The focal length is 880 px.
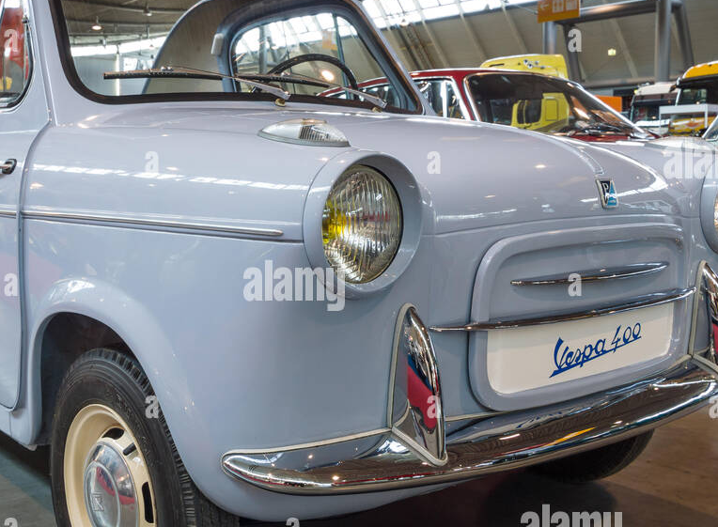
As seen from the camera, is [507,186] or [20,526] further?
[20,526]

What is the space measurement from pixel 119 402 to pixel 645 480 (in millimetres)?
2125

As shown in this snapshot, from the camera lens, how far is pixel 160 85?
261cm

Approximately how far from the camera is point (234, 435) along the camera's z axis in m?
1.64

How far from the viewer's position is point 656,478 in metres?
3.26

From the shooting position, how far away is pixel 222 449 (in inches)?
64.8

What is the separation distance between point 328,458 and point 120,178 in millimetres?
793

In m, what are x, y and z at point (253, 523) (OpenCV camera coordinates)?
(-0.34, 0.83, 2.76)

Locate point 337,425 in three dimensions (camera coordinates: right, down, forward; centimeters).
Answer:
(-4, 31, 170)

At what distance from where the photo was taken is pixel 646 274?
7.58 ft

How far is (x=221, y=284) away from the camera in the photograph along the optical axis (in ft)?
5.43

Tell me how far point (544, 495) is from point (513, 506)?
17 centimetres

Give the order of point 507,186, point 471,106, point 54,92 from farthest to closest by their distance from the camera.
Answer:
point 471,106
point 54,92
point 507,186

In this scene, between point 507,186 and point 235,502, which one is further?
point 507,186

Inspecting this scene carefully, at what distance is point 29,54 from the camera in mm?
2470

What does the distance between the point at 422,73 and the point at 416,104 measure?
3.00 metres

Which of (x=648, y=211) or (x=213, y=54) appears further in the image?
(x=213, y=54)

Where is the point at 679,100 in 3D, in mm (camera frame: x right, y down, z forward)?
(4593, -2327, 13305)

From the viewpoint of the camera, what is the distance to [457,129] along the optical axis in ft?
7.60

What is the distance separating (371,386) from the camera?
5.70ft

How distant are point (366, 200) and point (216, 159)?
342 millimetres

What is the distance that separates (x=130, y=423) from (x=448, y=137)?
100 cm

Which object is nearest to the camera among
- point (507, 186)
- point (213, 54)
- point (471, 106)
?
point (507, 186)
